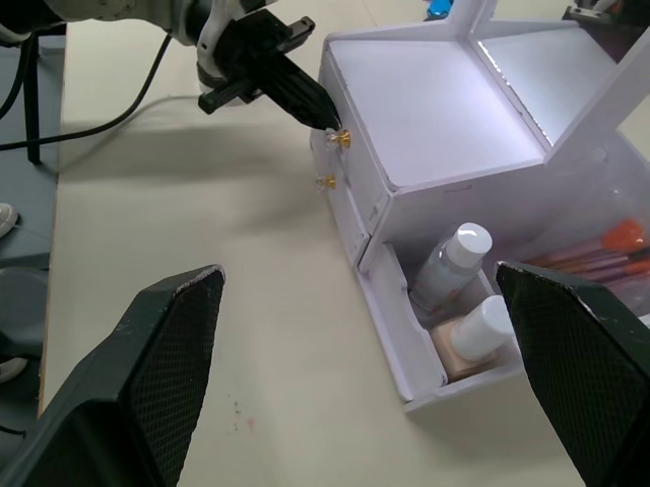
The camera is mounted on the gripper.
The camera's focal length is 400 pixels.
Depth of the point at 361,40 minus depth of the point at 184,436? I need it in mm. Answer in a sentence.
It's 247 mm deeper.
What is the distance between the camera and the point at 389,389? I need it in mm. Tell me briefly.
Estimated at 298 mm.
So how far is the point at 389,389 from the point at 539,388? I need it in mm. Tell me briefly.
Somewhere around 228 mm.
Estimate how far from the lens the point at 539,388 is. I need it in mm. Answer in a sentence.
That's 84 mm.
Now find how far the point at 89,188 is from the point at 361,40. I need it in mm. Answer in a sentence.
That's roughly 266 mm.
